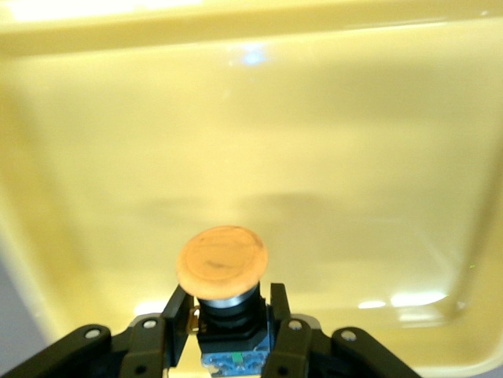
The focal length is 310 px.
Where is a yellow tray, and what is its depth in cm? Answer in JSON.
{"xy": [332, 127], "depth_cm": 17.8}
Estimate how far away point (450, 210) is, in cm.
20.0
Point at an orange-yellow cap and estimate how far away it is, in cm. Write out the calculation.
Location: (222, 261)
Endpoints: (177, 263), (266, 263)
Size in pixels = 266 − 177 = 89 px
Real size ≈ 3.8 cm
Distance = focal length × real size / size in pixels = 310 × 3.8 / 89 = 13.2 cm
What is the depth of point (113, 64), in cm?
16.5
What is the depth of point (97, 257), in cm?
22.3
